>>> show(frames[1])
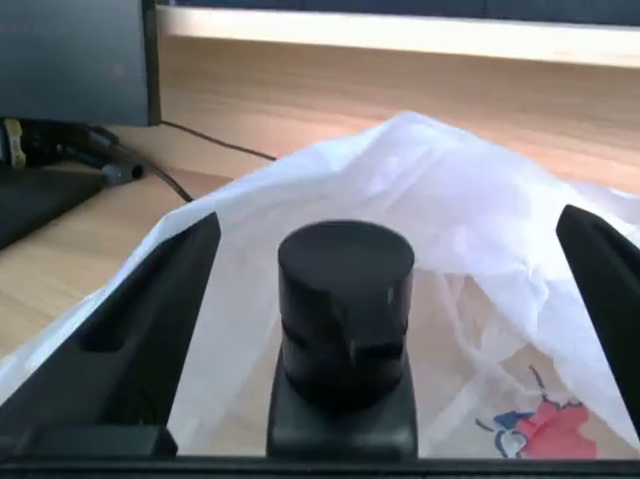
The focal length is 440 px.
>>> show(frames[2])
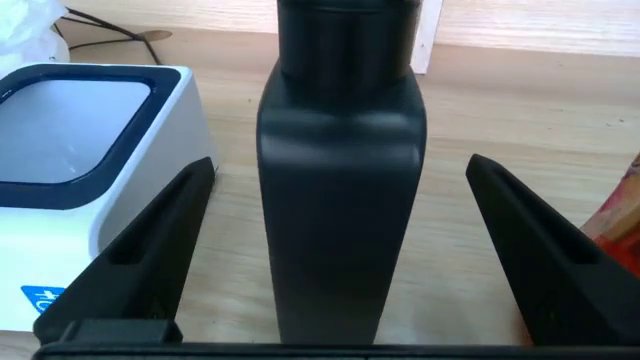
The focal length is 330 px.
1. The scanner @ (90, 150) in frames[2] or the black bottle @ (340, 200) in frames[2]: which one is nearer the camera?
black bottle
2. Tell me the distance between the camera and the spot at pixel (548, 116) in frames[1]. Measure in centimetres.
33.5
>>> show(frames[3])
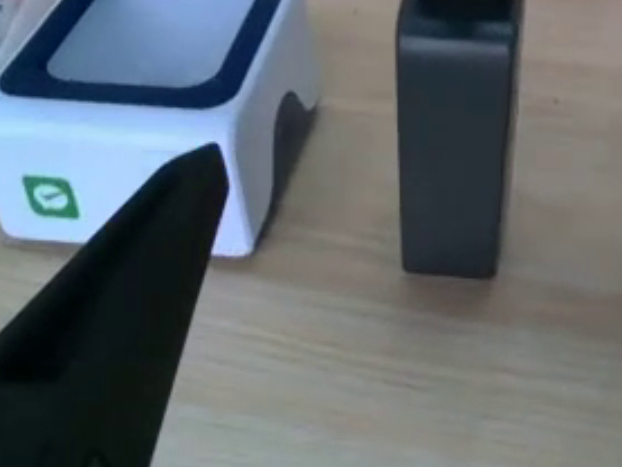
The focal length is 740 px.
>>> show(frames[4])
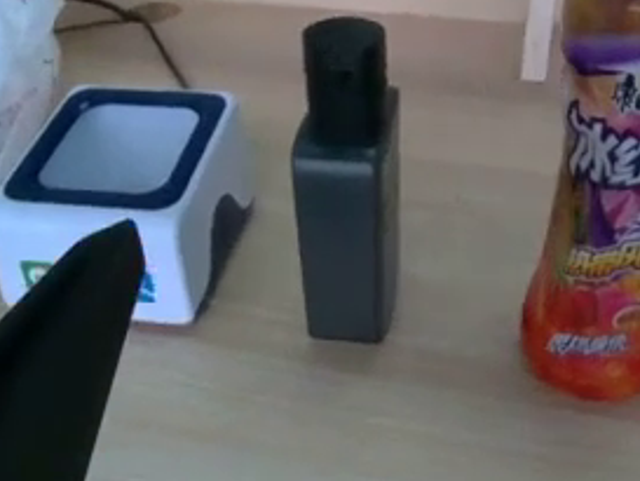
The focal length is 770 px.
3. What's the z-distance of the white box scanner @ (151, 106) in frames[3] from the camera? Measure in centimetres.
26.2
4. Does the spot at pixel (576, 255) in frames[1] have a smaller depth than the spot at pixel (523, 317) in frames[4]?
Yes
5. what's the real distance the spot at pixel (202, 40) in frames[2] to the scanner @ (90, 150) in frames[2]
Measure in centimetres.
33.2
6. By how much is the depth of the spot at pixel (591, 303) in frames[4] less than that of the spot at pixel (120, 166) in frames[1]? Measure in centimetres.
20.0
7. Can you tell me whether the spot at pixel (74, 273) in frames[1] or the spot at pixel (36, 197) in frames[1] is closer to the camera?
spot at pixel (74, 273) in frames[1]
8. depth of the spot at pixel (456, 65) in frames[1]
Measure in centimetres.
34.1
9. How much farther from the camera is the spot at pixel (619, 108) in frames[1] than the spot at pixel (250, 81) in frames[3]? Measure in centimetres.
4.8
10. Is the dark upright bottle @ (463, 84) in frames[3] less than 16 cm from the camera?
No
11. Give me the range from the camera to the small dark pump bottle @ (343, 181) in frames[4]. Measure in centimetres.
29.2
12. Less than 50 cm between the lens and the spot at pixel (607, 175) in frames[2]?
Yes
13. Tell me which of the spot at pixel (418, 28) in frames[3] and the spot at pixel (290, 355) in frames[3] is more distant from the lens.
spot at pixel (290, 355) in frames[3]
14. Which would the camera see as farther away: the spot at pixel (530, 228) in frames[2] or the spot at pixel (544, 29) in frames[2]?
spot at pixel (544, 29) in frames[2]
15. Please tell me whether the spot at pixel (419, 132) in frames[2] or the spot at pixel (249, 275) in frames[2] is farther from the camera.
spot at pixel (249, 275) in frames[2]
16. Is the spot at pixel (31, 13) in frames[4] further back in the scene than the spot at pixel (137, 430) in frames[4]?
Yes
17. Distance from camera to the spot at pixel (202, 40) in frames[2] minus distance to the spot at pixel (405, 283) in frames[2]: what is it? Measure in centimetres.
26.0
